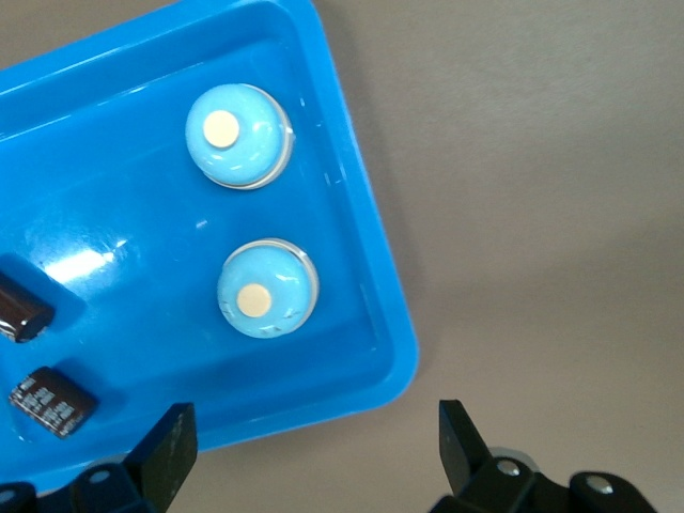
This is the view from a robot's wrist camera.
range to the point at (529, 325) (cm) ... 27
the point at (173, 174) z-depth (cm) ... 28
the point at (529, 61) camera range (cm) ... 25
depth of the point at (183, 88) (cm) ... 27
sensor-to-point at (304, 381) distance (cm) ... 29
